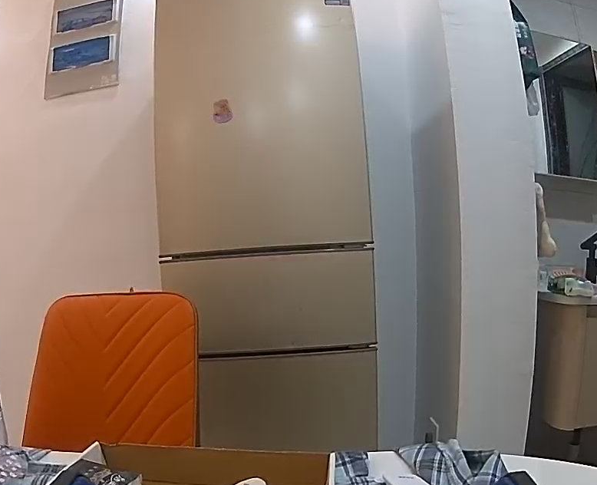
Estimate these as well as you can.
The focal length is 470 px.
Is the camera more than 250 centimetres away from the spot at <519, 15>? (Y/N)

N

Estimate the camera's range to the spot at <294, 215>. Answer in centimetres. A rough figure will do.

112 centimetres

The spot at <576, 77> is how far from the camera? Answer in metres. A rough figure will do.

1.60 metres

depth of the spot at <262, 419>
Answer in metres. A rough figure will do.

1.10 metres

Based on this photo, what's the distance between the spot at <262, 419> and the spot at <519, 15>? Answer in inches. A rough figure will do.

57 inches

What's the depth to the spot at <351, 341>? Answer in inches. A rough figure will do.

44 inches

